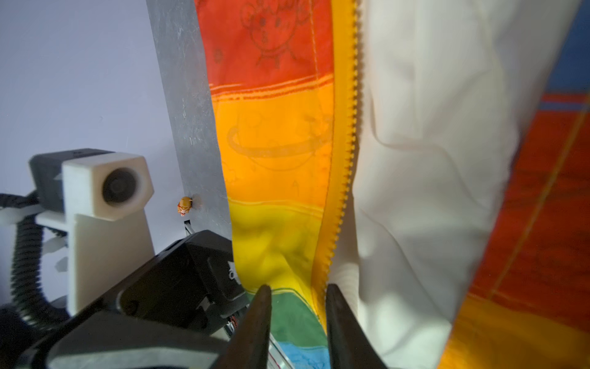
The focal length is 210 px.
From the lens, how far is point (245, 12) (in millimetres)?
88

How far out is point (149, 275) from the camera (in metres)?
0.133

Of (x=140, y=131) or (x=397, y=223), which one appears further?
(x=140, y=131)

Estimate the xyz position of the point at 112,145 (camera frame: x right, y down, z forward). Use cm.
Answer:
(-43.8, -7.2, 48.6)

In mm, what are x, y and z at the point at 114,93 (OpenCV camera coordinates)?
(-425, -183, 477)

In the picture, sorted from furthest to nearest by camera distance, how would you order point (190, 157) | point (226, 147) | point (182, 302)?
point (190, 157)
point (182, 302)
point (226, 147)

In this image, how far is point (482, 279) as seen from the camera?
70 mm

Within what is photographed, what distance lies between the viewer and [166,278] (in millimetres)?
141

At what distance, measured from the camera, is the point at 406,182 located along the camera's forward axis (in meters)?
0.078

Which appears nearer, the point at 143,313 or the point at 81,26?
the point at 143,313

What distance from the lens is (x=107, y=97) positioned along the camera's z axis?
47.1 centimetres

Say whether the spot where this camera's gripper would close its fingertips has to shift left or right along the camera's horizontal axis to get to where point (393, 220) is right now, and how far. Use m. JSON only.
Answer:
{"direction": "right", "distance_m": 0.041}

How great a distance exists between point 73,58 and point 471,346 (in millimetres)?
707

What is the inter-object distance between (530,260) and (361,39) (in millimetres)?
81

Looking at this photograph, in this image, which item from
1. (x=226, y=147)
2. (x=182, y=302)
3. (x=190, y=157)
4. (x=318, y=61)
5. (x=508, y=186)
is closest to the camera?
(x=508, y=186)

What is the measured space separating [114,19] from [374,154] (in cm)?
66.3

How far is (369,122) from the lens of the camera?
0.079 metres

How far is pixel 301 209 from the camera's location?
0.358 feet

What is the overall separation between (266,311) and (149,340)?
0.055 metres

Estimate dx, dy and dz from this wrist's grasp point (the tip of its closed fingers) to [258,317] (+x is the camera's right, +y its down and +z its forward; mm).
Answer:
(-14, -2, -18)

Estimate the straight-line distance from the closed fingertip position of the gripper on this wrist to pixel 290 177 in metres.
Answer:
0.052

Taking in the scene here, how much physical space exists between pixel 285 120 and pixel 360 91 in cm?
3.5

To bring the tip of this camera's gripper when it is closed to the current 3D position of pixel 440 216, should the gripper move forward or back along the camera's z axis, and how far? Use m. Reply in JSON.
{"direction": "back", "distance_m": 0.021}

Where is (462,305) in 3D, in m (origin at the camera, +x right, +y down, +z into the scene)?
(0.060, 0.044, 0.076)

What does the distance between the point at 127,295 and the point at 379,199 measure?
147 millimetres

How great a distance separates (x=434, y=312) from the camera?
0.278 ft

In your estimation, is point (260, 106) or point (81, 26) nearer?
point (260, 106)
